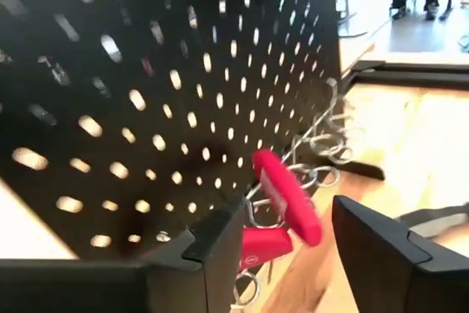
(1) Is 'go left' good advice for getting the gripper to the black handle at [428, 222], judging by the camera view?
Solution: No.
(2) Which of the gripper's sides, right or left, faces the black handle at [428, 222] from the wrist camera's view?
Solution: Right.
